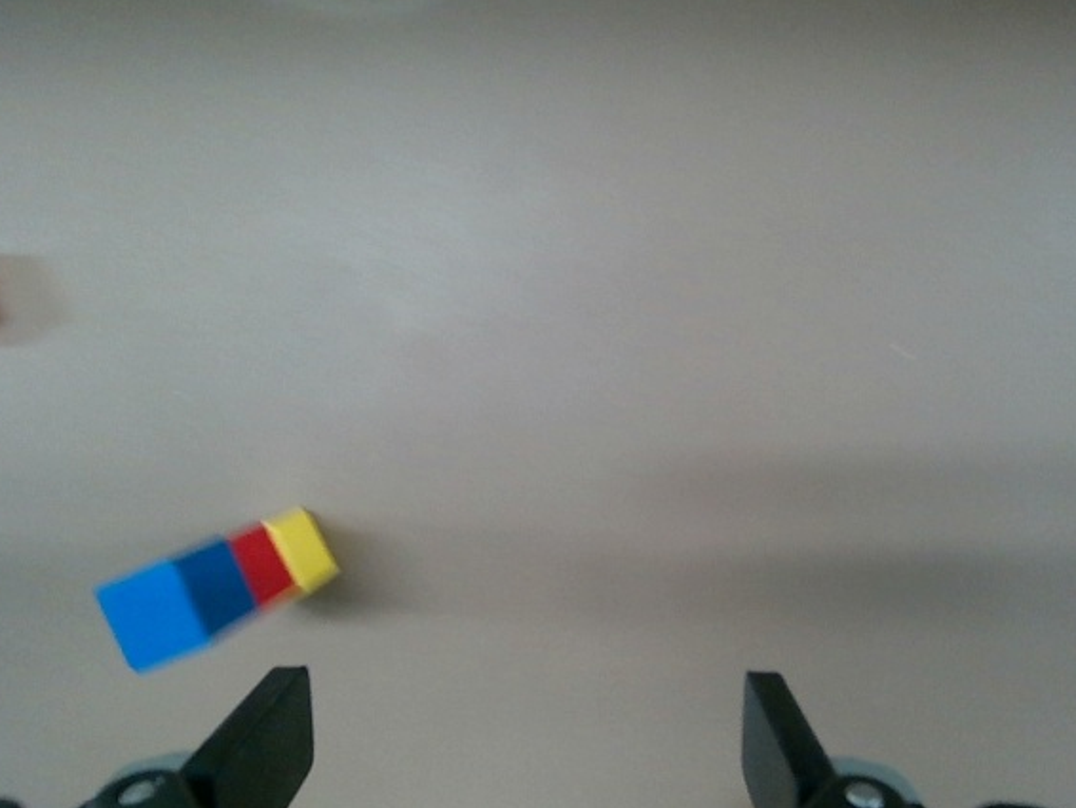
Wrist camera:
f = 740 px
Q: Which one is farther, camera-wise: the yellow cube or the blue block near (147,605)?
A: yellow cube
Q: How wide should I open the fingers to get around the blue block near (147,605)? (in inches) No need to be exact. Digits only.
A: 2
